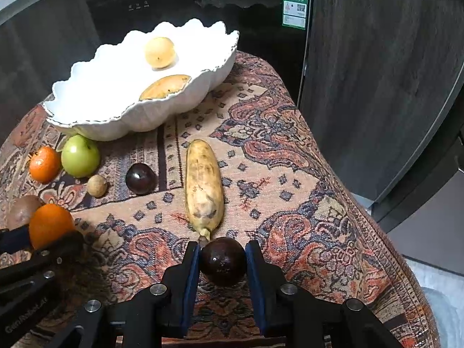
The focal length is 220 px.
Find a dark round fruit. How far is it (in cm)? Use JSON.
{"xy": [223, 261], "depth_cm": 10.4}
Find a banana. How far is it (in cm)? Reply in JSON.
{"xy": [203, 186], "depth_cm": 16.9}
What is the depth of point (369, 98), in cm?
35.4
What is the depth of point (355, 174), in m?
0.548
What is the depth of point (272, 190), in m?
0.188
